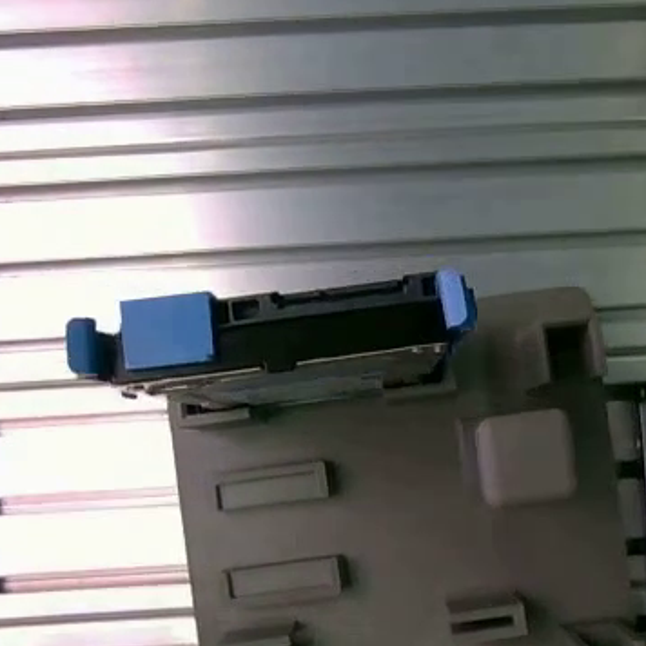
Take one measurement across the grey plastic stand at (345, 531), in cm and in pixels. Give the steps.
True span ≈ 21.6 cm
Endpoints: (189, 552), (619, 495)
Apparent span = √((619 - 189)² + (552 - 495)²) = 434 px
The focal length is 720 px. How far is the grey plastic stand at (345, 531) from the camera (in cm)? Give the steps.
Distance = focal length · true span / apparent span = 720 · 21.6 / 434 = 35.8 cm
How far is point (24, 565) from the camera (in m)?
0.359
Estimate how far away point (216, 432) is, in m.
0.354
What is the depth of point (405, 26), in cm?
37.1
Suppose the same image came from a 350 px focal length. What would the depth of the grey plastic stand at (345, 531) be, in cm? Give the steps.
Distance = focal length · true span / apparent span = 350 · 21.6 / 434 = 17.4 cm
